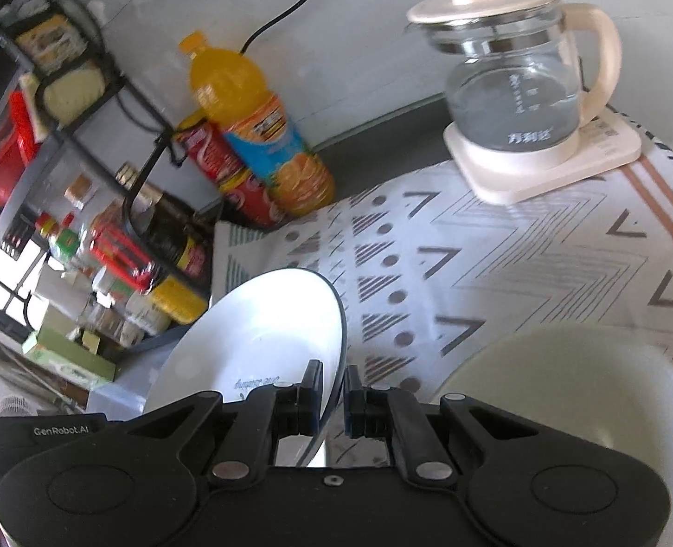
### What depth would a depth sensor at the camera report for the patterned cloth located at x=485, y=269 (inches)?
11.6 inches.

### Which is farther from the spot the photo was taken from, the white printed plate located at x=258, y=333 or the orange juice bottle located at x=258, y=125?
The orange juice bottle.

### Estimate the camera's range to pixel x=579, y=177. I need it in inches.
11.0 inches.

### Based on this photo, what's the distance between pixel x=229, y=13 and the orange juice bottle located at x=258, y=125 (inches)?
6.3 inches.

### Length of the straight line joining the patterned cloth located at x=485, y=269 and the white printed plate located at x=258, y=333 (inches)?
8.2 inches.

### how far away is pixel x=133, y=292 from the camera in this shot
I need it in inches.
17.4 inches.

